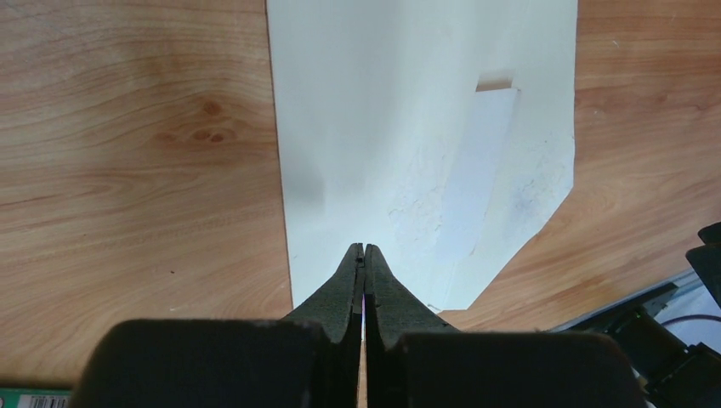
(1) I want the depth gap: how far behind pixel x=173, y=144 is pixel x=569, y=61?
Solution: 57 mm
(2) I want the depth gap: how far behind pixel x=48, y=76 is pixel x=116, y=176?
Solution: 23 mm
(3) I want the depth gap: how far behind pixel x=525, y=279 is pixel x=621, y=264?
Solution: 78 mm
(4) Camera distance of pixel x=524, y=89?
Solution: 184 mm
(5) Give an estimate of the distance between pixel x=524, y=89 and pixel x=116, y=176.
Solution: 182 mm
